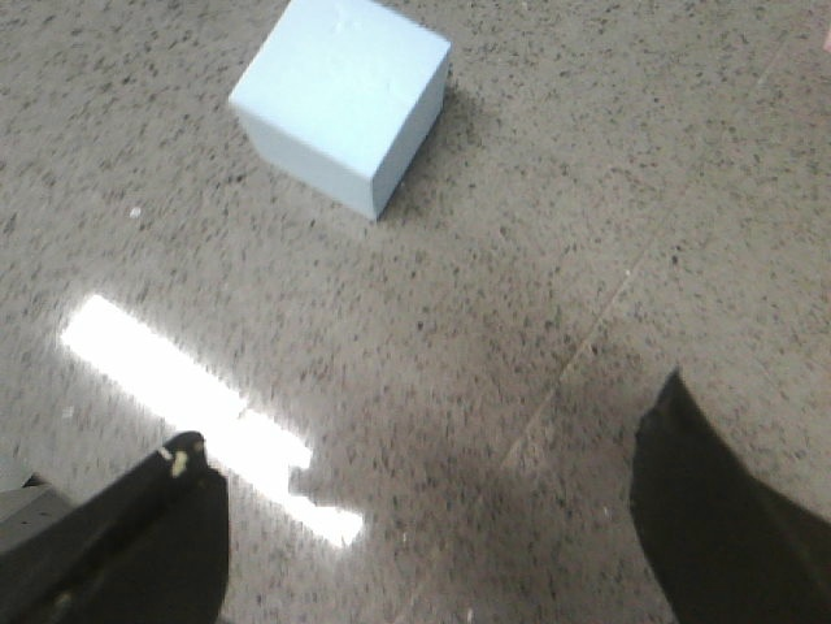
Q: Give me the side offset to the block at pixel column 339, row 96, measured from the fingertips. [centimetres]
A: left 3.0 centimetres
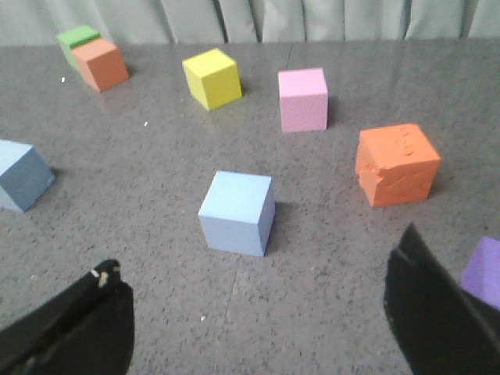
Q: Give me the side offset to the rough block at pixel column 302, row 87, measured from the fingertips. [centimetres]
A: right 6.4 centimetres
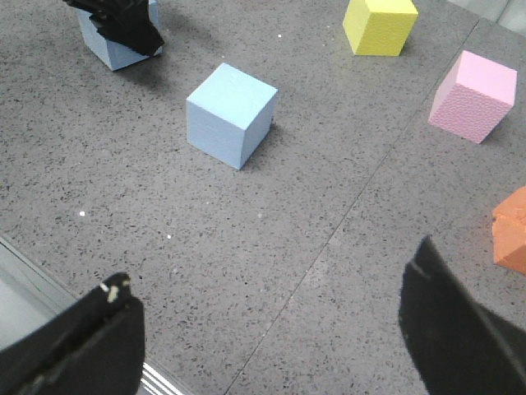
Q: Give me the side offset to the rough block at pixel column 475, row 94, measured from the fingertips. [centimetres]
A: right 21.0 centimetres
